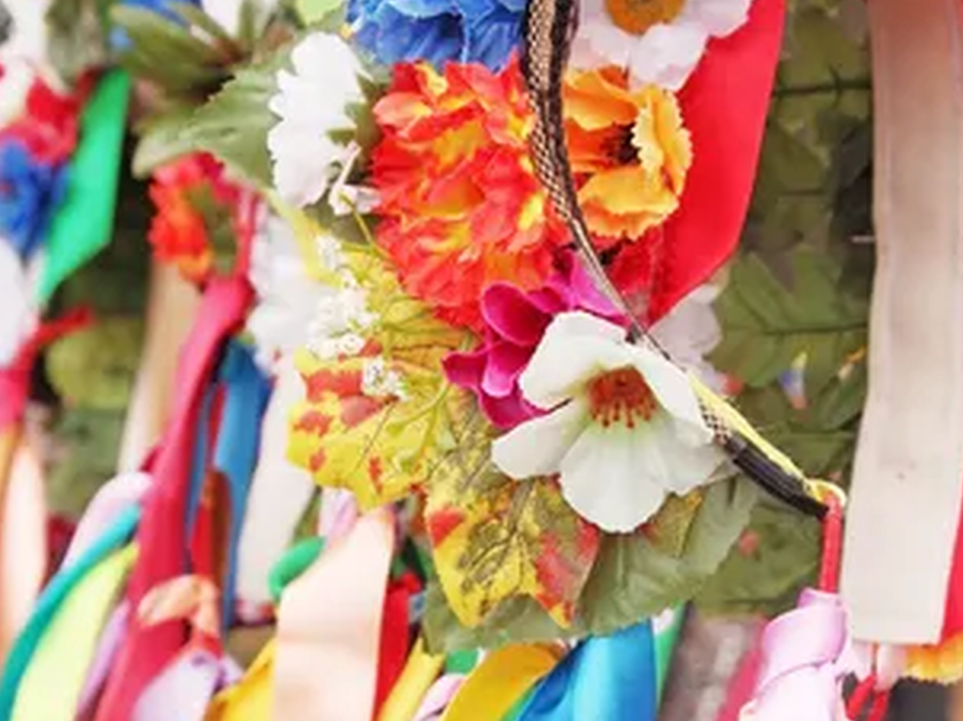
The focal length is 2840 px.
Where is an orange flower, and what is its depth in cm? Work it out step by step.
Pixel: (460, 186)
Edge pixels: (448, 65), (476, 327)
Size in the image = √((476 - 448)² + (327 - 65)²) = 263 px
Real size ≈ 6.1 cm
Depth = focal length × real size / size in the image = 2840 × 6.1 / 263 = 65.9 cm
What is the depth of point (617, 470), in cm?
62.6
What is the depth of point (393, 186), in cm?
67.0
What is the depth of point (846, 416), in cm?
71.5
